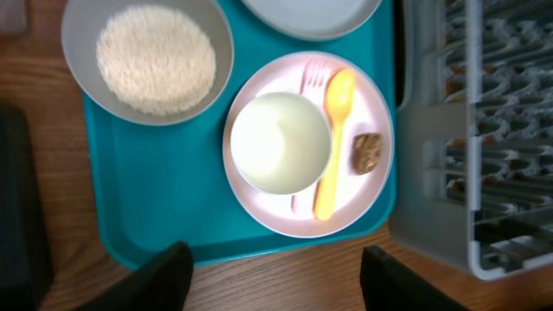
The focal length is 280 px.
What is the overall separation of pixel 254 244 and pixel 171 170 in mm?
110

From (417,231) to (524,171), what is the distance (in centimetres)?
20.8

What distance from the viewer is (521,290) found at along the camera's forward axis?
417 millimetres

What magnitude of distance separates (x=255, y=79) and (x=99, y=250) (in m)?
0.21

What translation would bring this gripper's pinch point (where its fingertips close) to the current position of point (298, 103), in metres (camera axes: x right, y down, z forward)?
(0.018, -0.076, 0.129)

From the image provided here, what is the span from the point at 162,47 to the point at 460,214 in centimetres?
30.8

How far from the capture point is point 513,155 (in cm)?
36.7

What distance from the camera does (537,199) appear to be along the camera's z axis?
0.37 metres

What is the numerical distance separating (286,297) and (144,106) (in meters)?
0.24

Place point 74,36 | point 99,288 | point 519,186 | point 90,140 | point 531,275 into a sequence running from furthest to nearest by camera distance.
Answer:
point 531,275 → point 519,186 → point 99,288 → point 90,140 → point 74,36

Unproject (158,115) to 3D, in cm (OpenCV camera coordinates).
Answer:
(-10.3, -3.5, 24.2)

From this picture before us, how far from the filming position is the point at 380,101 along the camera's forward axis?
307 millimetres

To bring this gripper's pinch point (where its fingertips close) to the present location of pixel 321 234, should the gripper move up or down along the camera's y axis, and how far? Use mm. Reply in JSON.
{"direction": "down", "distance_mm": 48}

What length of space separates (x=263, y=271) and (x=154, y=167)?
0.511 ft

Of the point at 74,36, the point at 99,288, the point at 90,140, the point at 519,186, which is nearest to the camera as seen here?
the point at 74,36

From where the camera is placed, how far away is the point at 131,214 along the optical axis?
256 mm

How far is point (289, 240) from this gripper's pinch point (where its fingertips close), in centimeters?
20.9

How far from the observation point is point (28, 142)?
0.23 m

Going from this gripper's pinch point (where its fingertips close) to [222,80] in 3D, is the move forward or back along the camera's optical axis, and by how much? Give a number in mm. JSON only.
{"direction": "forward", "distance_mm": 142}

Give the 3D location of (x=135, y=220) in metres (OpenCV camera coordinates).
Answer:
(-0.131, 0.059, 0.257)

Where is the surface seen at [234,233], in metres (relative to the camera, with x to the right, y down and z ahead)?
(-0.043, 0.078, 0.284)

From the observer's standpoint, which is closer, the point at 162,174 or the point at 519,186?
the point at 162,174

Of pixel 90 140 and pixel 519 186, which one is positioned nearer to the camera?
pixel 90 140

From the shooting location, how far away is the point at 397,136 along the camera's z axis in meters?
0.32

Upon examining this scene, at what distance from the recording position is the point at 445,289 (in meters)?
0.38

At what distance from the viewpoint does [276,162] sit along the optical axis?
0.944 ft
